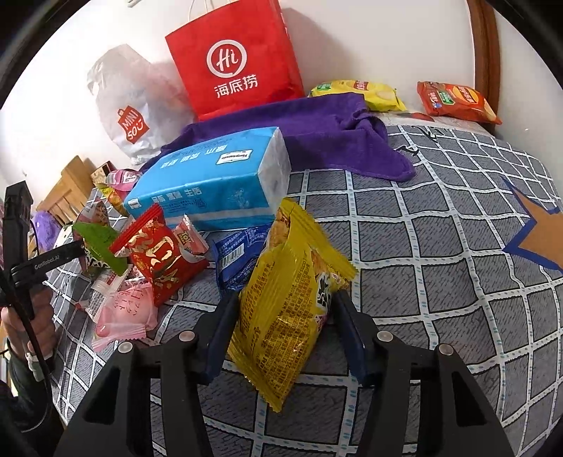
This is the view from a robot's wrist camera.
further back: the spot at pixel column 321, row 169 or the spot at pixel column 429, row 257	the spot at pixel column 321, row 169
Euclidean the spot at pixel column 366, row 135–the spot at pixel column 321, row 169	5.9 cm
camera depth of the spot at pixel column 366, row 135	18.0 cm
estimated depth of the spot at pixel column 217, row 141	18.0 cm
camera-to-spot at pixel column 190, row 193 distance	15.3 cm
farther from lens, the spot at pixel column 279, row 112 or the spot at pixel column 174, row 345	the spot at pixel column 279, row 112
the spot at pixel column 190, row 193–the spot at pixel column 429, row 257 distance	17.7 cm
